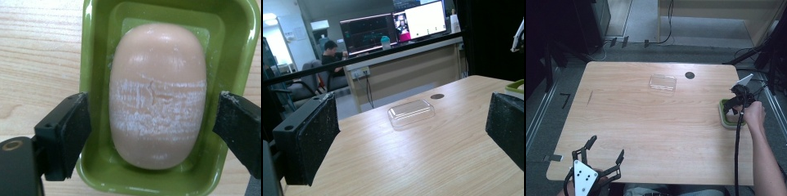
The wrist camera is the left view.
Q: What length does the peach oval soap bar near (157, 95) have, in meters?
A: Tip to tip, the peach oval soap bar near (157, 95) measures about 0.077 meters.
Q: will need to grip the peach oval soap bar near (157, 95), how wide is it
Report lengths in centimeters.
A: The peach oval soap bar near (157, 95) has a width of 4.7 centimeters.
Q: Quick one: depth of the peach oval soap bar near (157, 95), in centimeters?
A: From the lens, the peach oval soap bar near (157, 95) is about 8.4 centimeters away.
